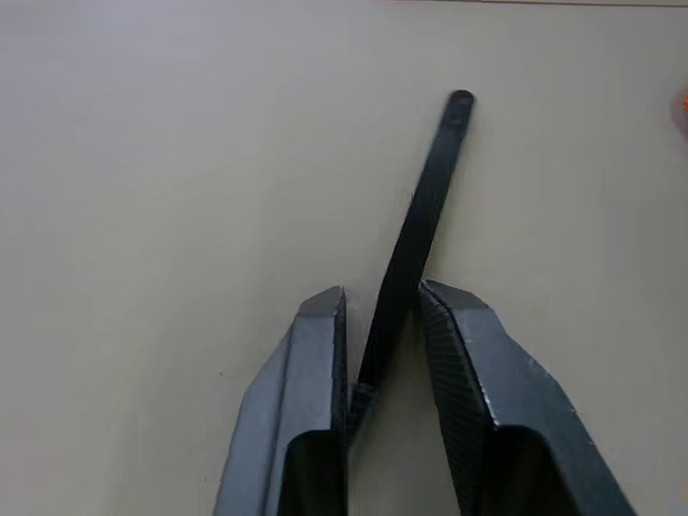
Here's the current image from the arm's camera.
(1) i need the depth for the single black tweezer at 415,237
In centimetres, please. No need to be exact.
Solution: 12 centimetres.
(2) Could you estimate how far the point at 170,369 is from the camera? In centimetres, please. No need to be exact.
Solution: Its depth is about 11 centimetres.
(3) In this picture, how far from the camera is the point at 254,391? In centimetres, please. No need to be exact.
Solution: The depth is 7 centimetres.
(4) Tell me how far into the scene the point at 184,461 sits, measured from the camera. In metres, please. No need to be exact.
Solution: The depth is 0.10 metres.
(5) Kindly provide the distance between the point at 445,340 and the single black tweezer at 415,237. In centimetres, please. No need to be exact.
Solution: About 5 centimetres, straight-line.
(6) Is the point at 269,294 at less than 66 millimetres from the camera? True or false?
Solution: False
